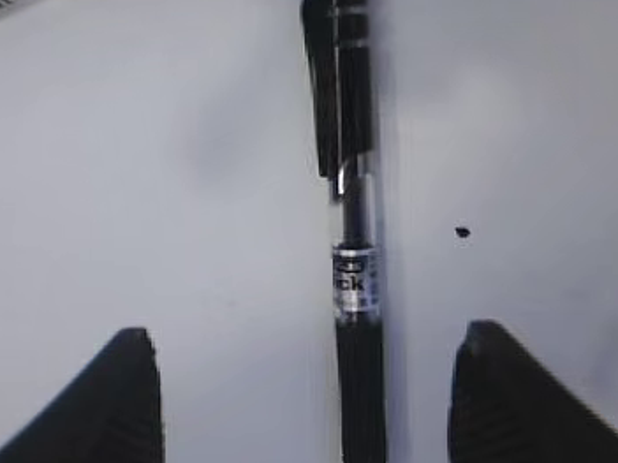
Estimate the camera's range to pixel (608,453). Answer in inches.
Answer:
3.4
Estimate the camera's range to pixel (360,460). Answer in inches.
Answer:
8.6
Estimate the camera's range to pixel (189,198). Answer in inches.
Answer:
8.9
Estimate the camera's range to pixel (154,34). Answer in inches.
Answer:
8.6
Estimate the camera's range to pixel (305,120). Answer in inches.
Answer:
8.5
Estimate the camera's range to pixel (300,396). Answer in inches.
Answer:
9.1
